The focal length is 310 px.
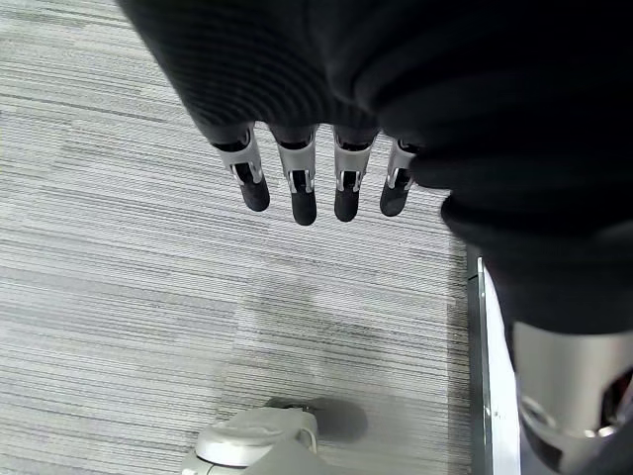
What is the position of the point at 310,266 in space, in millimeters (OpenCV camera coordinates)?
(-26, 22, 597)

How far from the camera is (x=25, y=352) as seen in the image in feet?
1.75

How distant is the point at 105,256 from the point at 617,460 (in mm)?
702

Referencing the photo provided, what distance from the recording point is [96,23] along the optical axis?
0.71m

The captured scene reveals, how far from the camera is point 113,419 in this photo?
52.2 centimetres

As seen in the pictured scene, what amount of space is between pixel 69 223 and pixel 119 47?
424 millimetres

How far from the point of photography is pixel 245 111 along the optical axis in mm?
84

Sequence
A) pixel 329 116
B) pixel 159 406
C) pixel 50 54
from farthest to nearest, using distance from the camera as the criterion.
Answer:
pixel 50 54 → pixel 159 406 → pixel 329 116

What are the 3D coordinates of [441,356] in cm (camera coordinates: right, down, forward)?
(21.7, 18.6, 56.9)

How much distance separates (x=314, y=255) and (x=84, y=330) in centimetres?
42.8

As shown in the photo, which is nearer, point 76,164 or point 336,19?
point 336,19

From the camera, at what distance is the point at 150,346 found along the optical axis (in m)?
0.55

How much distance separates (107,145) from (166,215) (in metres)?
0.20

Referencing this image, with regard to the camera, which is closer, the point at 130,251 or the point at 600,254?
the point at 600,254

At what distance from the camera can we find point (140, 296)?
565mm

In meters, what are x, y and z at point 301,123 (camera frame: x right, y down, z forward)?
(-0.006, -0.037, 0.087)

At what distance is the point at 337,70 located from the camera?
0.197 ft

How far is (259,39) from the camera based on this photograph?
0.205 ft

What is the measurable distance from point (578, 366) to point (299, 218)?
160mm

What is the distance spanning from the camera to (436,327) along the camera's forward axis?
0.58m

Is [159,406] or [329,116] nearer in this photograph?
[329,116]

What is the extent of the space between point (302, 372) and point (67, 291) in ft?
1.46

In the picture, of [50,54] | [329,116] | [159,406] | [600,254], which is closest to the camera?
[600,254]
